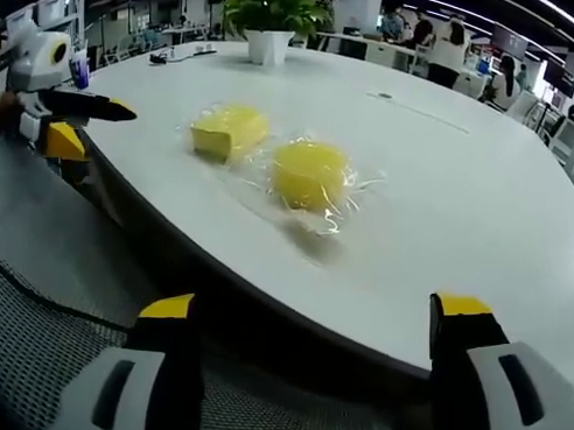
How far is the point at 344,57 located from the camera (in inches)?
38.46

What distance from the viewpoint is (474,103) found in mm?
703

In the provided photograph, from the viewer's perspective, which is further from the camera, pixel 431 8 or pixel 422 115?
pixel 431 8

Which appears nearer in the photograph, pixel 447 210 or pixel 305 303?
pixel 305 303

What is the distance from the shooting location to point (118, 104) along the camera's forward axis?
0.242 metres

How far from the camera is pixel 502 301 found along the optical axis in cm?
16.3

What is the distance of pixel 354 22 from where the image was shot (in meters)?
3.819

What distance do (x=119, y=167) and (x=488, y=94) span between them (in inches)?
126.70

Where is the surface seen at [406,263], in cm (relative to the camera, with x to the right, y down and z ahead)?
(10.9, 4.8, 20.5)

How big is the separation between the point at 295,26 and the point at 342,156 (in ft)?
2.187

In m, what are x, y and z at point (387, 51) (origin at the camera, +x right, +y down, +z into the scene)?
(1.226, -2.041, 2.391)

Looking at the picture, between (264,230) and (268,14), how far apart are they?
732 millimetres

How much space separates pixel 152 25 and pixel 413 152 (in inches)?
283.63

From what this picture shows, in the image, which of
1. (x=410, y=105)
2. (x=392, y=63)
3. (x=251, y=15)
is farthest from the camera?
(x=392, y=63)

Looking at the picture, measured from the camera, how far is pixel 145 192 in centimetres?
25.9

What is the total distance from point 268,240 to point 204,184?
0.110 meters

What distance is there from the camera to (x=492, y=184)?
0.301m

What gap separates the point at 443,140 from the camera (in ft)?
1.306

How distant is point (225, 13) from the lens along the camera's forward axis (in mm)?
607

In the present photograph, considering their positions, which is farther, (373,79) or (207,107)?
(373,79)

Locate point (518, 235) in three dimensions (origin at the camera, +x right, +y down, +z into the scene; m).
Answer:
(0.309, 0.040, 0.222)

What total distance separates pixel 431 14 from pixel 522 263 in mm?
6856

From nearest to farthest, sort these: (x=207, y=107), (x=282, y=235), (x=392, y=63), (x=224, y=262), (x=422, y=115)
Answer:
(x=224, y=262)
(x=282, y=235)
(x=207, y=107)
(x=422, y=115)
(x=392, y=63)
